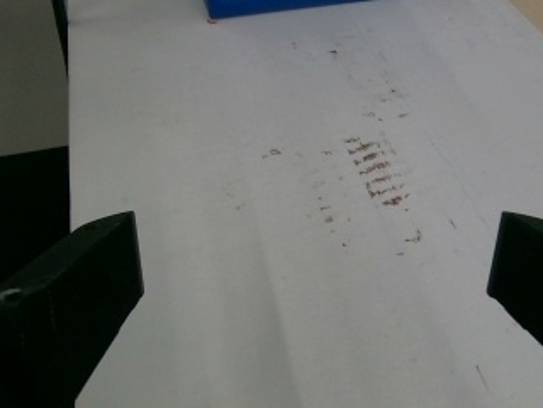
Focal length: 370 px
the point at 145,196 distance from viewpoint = 286 mm
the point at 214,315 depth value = 242 mm
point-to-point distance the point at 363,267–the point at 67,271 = 220 mm
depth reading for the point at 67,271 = 68 mm
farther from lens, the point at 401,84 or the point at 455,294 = the point at 401,84
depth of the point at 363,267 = 259 mm
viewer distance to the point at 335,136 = 319 mm
